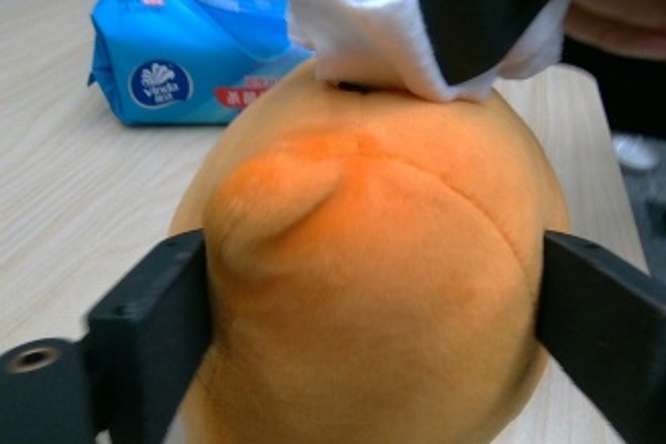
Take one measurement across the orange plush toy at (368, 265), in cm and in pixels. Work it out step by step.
Real size ≈ 6.1 cm
Endpoints: (208, 265), (540, 265)
Apparent size = 540 − 208 = 332 px
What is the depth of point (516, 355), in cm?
8.2
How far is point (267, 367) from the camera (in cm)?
7.6
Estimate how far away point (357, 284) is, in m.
0.070
